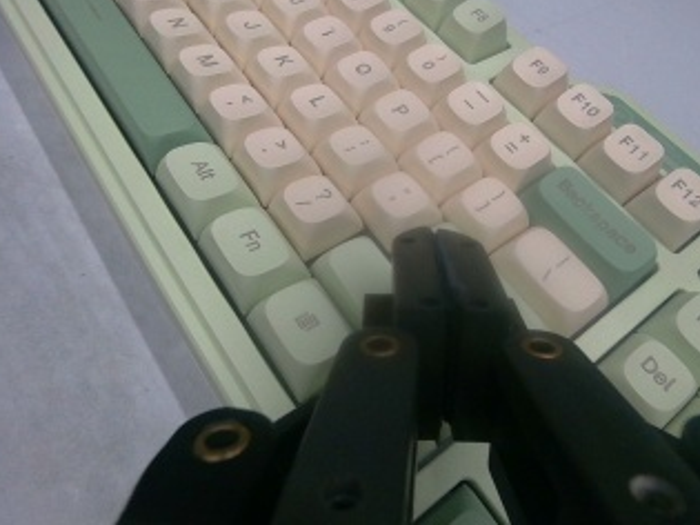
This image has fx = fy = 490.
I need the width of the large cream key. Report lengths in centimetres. 1.7
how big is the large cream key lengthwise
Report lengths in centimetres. 2.6
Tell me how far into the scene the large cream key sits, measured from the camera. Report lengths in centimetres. 11.4
